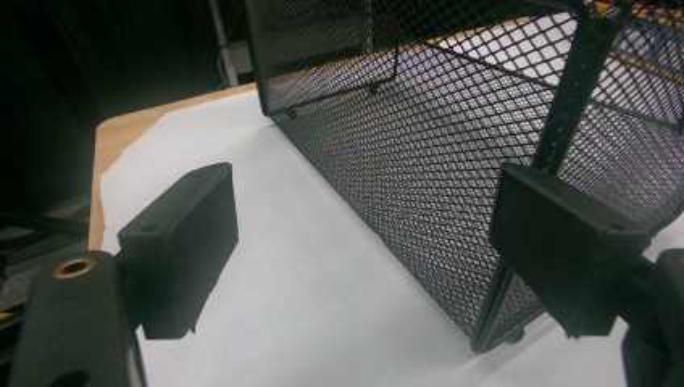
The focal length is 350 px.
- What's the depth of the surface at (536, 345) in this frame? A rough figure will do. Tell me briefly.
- Around 0.18 metres.
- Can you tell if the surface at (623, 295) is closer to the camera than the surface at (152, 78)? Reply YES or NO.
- YES
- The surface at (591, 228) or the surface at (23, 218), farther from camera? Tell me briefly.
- Looks like the surface at (23, 218).
